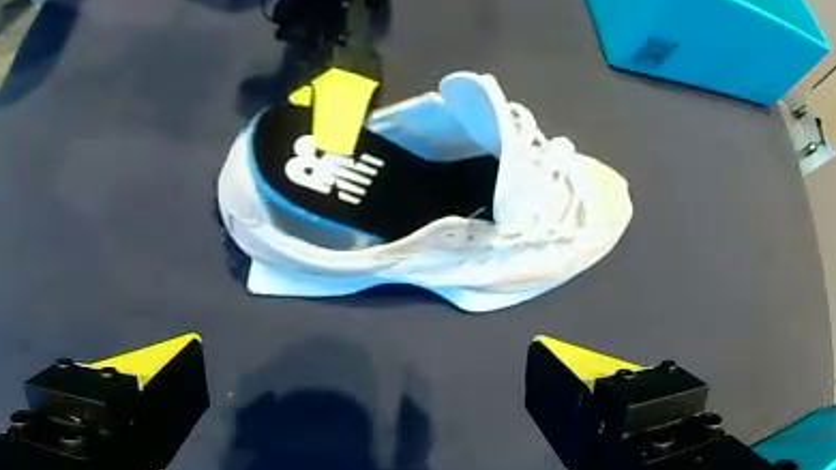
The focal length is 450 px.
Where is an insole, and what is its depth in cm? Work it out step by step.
Location: (384, 189)
Edge pixels: (357, 229), (381, 137)
Span in pixels = sqrt((381 - 357)^2 + (229 - 137)^2) = 95 px
Actual span: about 5.1 cm
Distance from the camera = focal length * actual span / span in pixels = 450 * 5.1 / 95 = 24.2 cm
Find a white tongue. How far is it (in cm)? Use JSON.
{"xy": [474, 97], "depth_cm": 20.2}
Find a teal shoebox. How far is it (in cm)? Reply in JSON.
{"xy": [736, 33], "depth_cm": 33.3}
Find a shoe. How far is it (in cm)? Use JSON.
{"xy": [455, 200], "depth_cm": 24.0}
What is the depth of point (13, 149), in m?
0.326
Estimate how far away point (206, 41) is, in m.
0.387
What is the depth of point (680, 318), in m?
0.313
